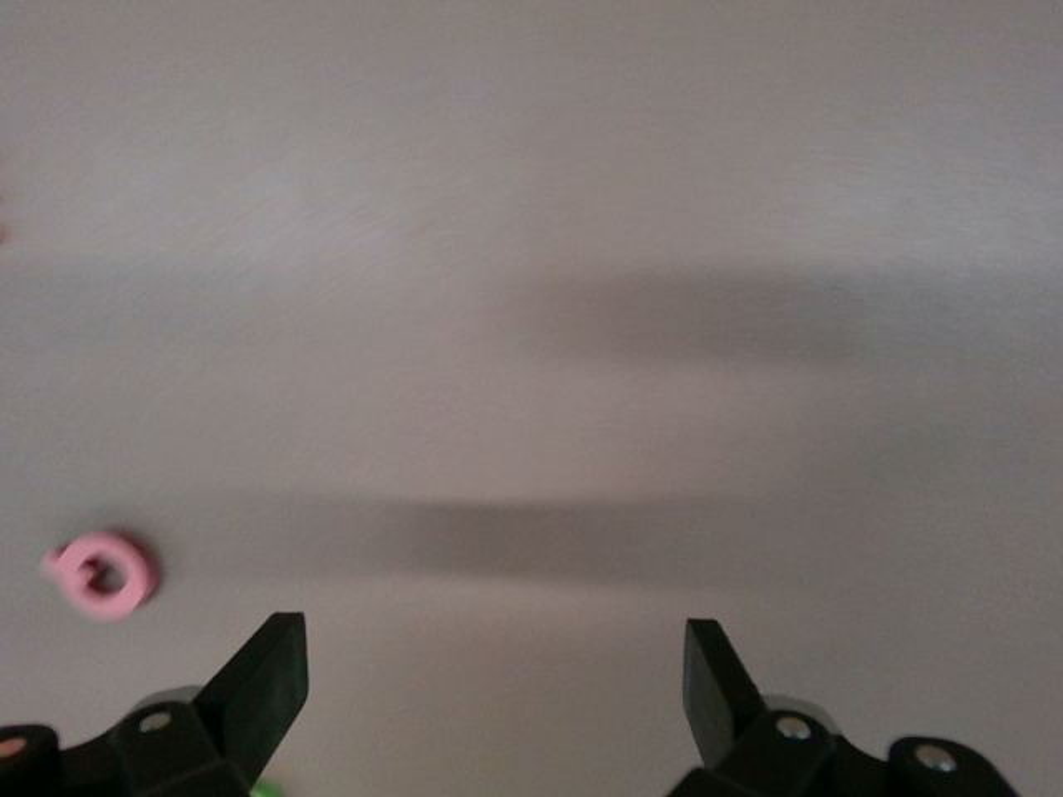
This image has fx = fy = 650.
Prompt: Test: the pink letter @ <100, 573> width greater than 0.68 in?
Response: Yes.

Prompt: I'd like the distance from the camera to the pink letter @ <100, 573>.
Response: 24.7 cm.

